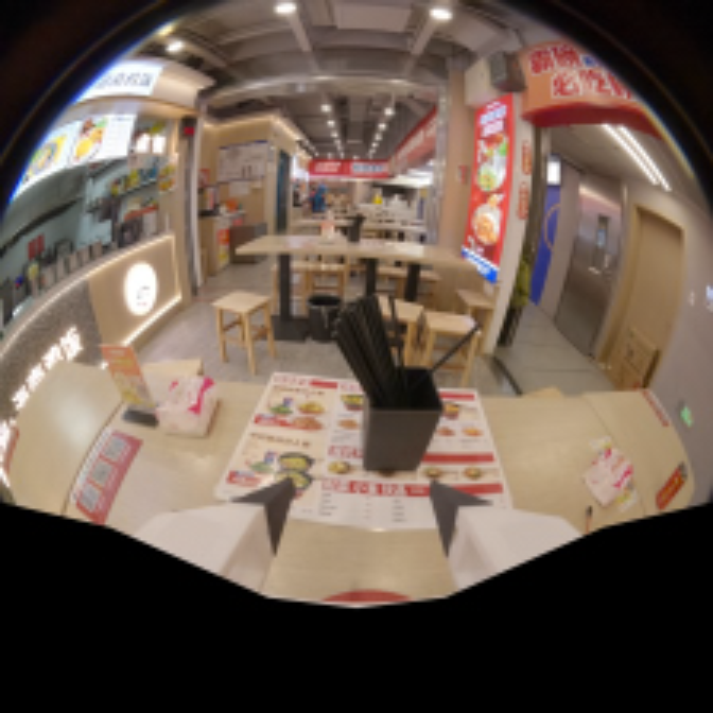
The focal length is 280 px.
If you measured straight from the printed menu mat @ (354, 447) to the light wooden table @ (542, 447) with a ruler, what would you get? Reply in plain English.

The distance is about 34.5 centimeters.

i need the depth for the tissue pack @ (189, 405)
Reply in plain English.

About 38.1 centimeters.

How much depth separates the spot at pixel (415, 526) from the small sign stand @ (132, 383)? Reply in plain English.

Just about 6.8 centimeters.

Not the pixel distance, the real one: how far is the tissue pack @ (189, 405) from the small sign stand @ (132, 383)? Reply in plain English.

About 13.6 centimeters.

